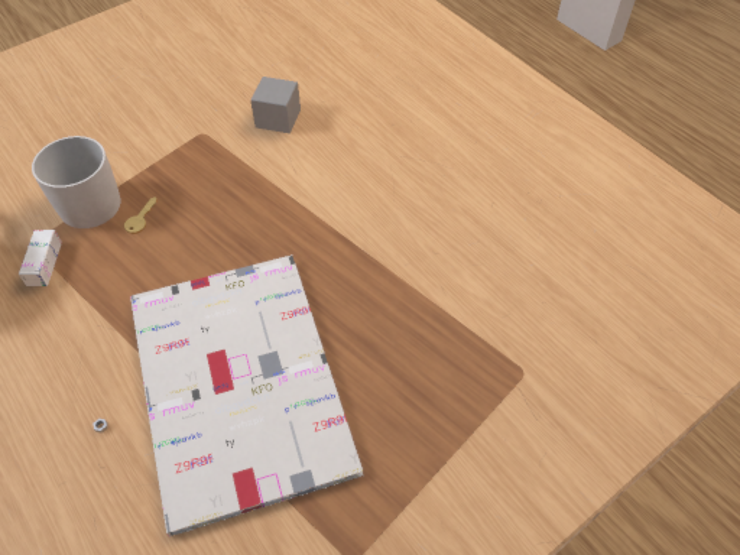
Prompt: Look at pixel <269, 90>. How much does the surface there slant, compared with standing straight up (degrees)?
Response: 90°

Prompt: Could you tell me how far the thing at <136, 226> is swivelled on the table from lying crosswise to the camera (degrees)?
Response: 59°

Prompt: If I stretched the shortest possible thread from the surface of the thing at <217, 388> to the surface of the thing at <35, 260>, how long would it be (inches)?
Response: 3 inches

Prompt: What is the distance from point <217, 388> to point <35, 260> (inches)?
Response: 9 inches

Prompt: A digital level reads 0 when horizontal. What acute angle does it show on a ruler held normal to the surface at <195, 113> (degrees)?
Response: 90°

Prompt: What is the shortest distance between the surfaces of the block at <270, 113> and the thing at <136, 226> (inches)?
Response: 5 inches

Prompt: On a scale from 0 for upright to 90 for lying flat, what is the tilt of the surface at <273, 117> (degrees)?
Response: 0°

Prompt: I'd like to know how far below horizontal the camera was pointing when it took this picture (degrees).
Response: 54°

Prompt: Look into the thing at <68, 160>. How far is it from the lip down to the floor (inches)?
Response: 2 inches

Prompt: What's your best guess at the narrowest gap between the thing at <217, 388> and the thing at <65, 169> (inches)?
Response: 4 inches

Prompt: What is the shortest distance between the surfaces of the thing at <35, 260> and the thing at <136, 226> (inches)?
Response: 2 inches

